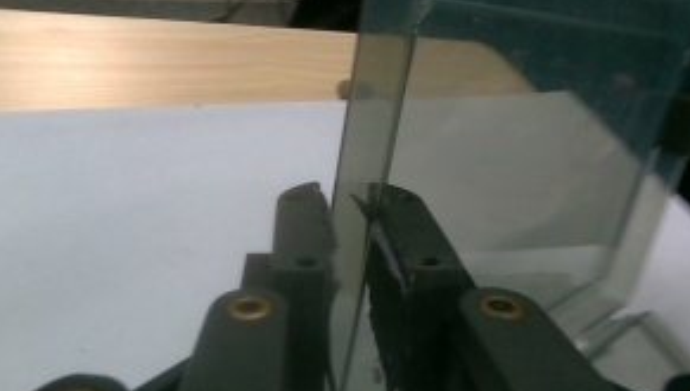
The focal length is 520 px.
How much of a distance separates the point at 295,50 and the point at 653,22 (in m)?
0.237

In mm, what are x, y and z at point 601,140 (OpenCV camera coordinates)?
(99, -21, 211)

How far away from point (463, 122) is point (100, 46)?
224mm

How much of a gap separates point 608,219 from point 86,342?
0.214 metres

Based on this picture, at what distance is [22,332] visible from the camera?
0.149 m

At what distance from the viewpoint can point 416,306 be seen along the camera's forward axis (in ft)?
0.248

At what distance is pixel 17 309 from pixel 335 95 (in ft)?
0.841

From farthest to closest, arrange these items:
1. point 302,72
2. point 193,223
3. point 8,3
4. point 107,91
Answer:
point 8,3, point 302,72, point 107,91, point 193,223

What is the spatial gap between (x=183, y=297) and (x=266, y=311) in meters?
0.126

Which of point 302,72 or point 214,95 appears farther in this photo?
point 302,72

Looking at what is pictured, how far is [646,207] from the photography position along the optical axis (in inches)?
9.81

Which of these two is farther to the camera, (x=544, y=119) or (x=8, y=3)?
(x=8, y=3)

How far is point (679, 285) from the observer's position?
14.55 inches

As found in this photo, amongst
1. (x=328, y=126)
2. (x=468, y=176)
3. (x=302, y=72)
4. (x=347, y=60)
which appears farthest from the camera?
(x=347, y=60)

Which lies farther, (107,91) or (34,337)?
(107,91)

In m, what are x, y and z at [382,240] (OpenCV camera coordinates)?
(0.006, 0.008, 0.091)

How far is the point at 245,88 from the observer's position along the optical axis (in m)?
0.321

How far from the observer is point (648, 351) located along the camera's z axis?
0.250 m

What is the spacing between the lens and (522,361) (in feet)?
0.204

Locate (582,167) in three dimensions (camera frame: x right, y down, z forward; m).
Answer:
(0.092, -0.011, 0.210)

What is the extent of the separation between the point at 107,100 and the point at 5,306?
138 millimetres

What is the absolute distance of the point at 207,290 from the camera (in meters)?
0.191

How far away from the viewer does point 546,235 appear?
0.213m
